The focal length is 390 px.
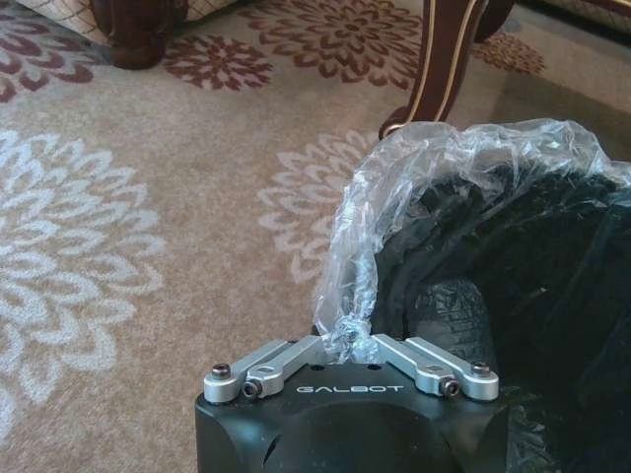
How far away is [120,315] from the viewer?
42.7 cm

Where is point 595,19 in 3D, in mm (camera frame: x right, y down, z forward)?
(1011, -814, 1405)

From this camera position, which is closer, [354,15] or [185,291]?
[185,291]

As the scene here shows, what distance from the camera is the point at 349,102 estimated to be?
2.615ft

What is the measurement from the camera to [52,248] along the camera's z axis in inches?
18.15

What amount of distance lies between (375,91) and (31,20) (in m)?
0.699

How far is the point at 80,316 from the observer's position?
1.369ft

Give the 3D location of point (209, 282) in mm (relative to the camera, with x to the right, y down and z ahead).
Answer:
(-131, 49, 475)

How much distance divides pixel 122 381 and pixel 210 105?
19.59 inches

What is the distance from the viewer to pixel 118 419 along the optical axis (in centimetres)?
36.5

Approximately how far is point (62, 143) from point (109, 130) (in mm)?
69

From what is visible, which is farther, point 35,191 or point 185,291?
point 35,191

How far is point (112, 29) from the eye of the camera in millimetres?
630

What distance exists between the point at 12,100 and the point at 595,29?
182.7cm

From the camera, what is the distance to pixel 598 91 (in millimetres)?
1108

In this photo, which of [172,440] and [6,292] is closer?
[172,440]

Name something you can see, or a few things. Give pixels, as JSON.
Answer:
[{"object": "trash bin", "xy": [463, 227]}]

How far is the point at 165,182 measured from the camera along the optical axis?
562 millimetres
